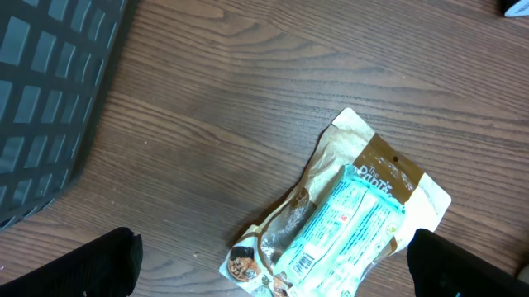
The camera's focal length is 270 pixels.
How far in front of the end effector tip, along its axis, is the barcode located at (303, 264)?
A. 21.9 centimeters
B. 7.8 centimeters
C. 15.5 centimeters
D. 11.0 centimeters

D.

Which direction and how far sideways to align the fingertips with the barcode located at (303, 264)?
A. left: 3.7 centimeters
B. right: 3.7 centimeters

B.

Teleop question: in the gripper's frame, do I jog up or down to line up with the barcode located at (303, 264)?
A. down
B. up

A.

